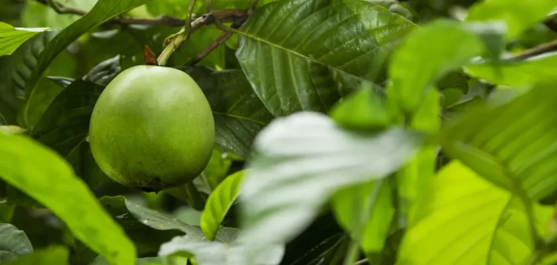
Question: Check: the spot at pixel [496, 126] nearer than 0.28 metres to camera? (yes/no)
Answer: No.

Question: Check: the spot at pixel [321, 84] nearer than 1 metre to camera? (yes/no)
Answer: Yes.

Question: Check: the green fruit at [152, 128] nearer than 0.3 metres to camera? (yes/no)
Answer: No.

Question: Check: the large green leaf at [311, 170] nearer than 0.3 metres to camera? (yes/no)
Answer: No.

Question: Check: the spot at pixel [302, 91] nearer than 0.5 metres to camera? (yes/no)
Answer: No.

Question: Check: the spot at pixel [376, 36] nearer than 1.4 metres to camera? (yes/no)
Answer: Yes.

